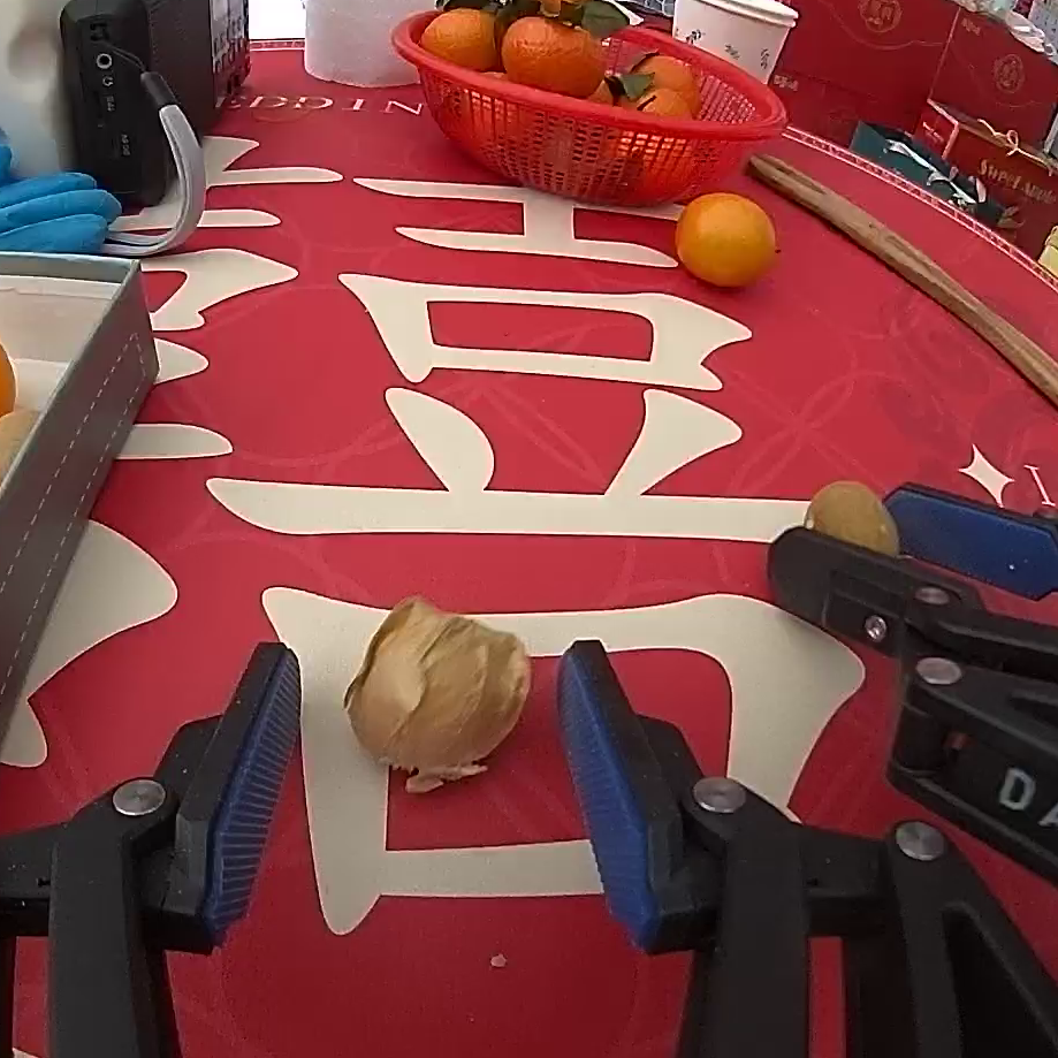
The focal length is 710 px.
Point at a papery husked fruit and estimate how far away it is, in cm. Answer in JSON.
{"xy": [439, 694], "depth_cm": 10.7}
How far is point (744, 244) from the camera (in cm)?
20.8
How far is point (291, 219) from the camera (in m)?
0.24
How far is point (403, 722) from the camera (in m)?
0.11
